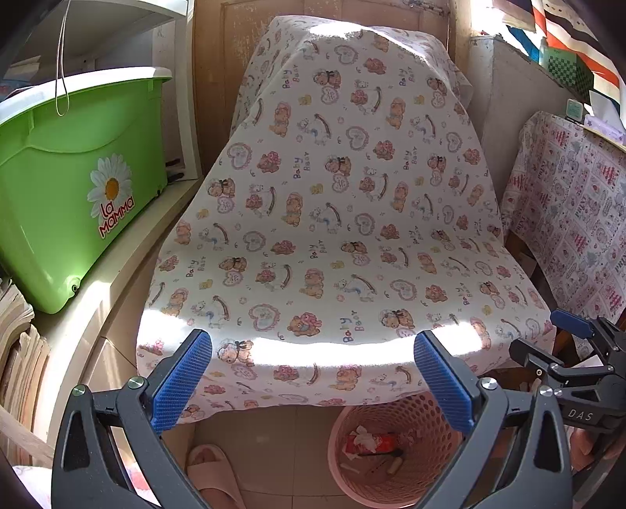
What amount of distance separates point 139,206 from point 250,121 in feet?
0.895

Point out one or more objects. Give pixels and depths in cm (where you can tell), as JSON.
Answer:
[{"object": "teddy-bear print cloth", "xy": [333, 219], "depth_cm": 35.5}, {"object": "green bin", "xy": [71, 188]}, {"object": "pink slipper", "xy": [209, 466]}]

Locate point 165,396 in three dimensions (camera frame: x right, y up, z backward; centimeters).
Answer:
(-5.0, -4.7, -6.2)

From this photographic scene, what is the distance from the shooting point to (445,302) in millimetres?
263

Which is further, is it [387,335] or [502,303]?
[502,303]

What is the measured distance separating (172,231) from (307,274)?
210 mm

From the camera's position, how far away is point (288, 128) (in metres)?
0.290

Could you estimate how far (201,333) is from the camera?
100 millimetres

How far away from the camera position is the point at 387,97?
27.2 cm

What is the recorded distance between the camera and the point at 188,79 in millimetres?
349

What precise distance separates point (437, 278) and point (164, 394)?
325 millimetres

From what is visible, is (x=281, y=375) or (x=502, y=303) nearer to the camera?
(x=281, y=375)

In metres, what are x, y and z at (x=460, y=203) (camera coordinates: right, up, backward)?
(0.276, 0.108, -0.375)

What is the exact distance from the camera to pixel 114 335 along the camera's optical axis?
0.773 feet

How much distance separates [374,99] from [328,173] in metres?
0.132

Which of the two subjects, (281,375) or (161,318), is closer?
(281,375)

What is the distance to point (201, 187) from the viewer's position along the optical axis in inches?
11.40

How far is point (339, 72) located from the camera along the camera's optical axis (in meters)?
0.258
